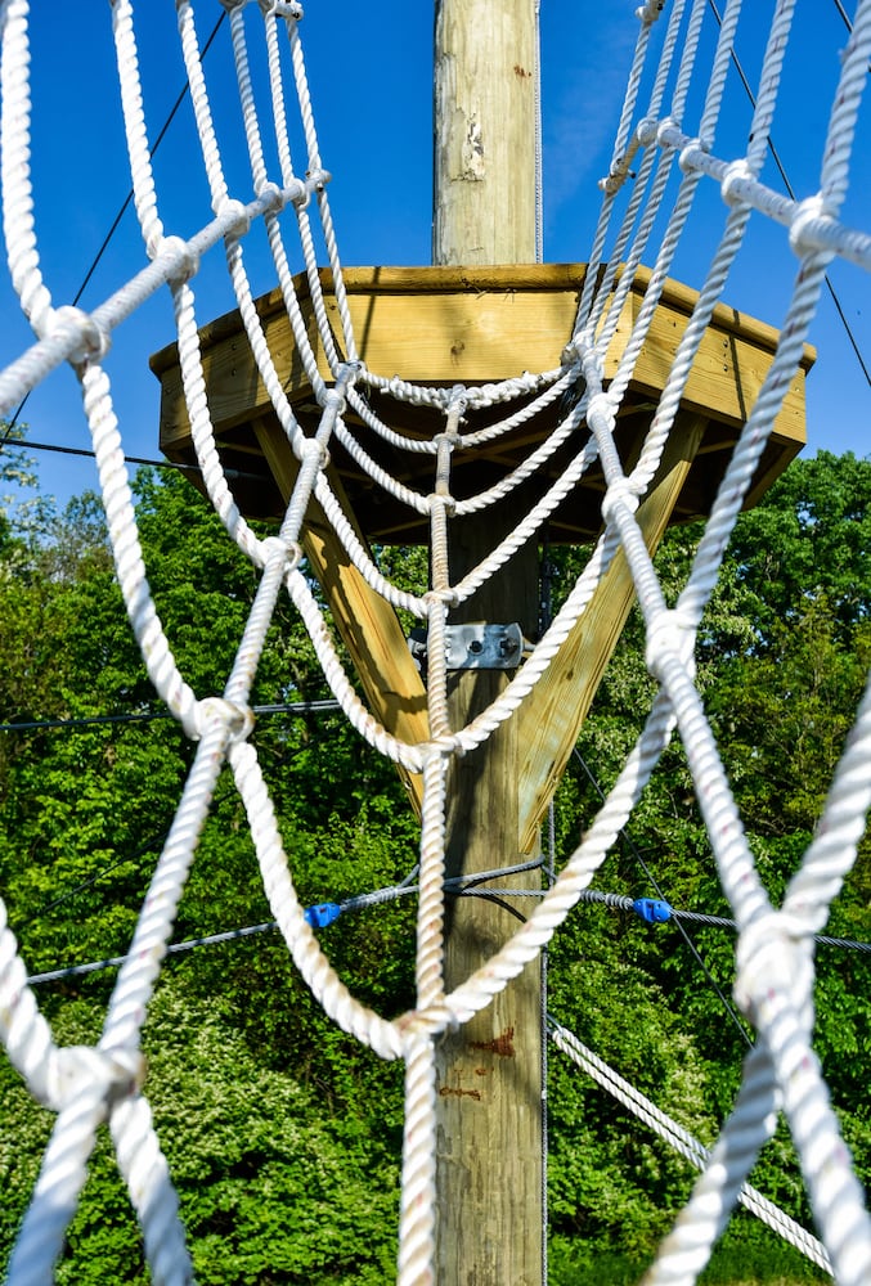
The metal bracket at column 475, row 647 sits 3.67m from the camera.
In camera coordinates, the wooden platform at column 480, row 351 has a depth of 3.43m.
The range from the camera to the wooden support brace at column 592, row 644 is 3.44m.
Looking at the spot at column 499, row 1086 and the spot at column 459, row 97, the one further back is the spot at column 459, row 97.
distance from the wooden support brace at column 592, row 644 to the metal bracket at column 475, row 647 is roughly 0.38m
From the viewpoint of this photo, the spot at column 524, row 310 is 3.46m away.
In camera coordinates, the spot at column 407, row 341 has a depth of 3.50m.
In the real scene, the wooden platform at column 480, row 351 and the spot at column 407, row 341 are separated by 0.21m, point to point.
